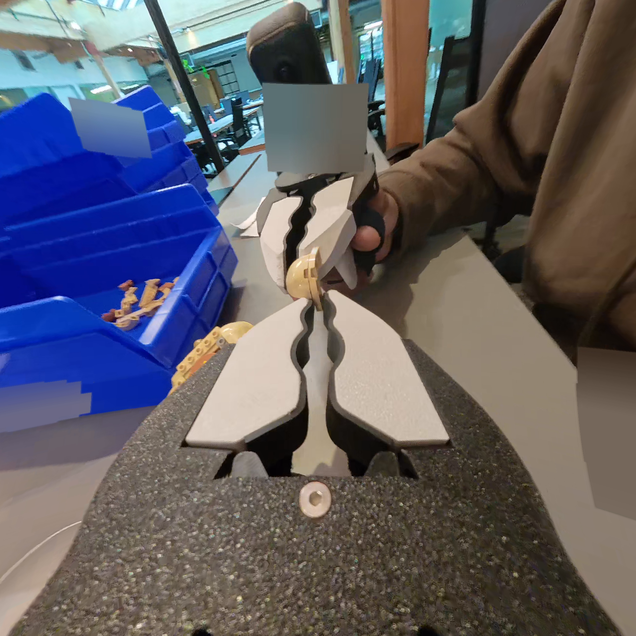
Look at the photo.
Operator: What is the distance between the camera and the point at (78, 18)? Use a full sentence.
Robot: The distance from the camera to the point at (78, 18) is 179.1 inches.
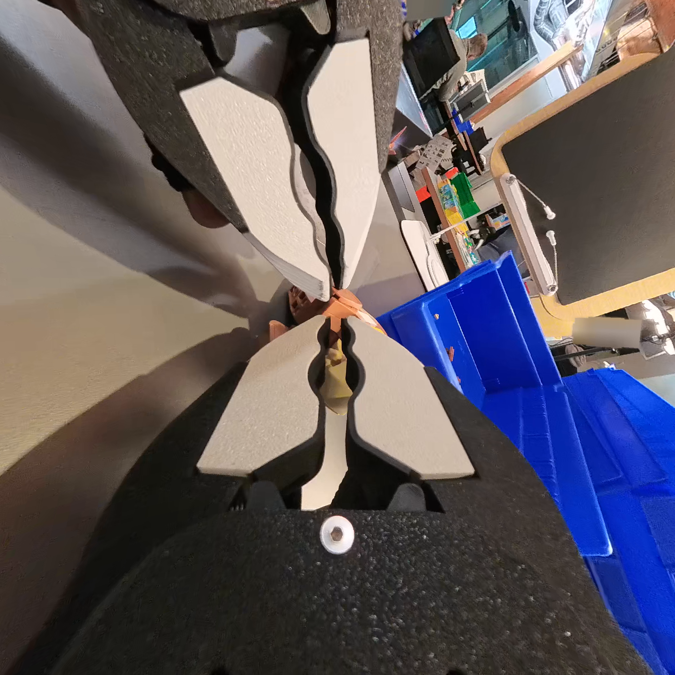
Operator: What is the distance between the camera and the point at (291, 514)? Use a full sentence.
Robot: The distance from the camera to the point at (291, 514) is 2.1 inches.
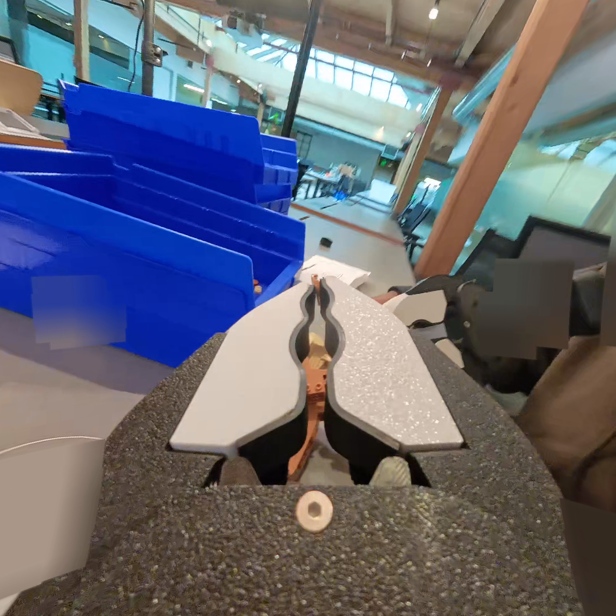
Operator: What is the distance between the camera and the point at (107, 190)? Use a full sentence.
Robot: The distance from the camera to the point at (107, 190) is 16.5 inches.
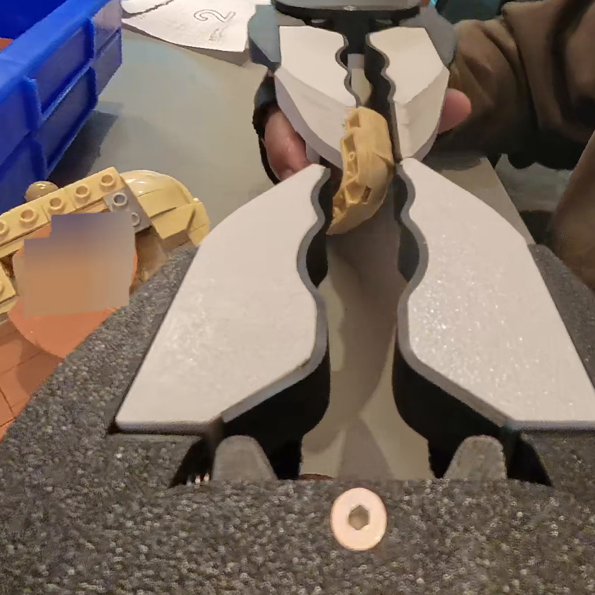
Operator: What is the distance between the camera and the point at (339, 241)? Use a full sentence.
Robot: The distance from the camera to the point at (339, 241) is 10.6 inches.
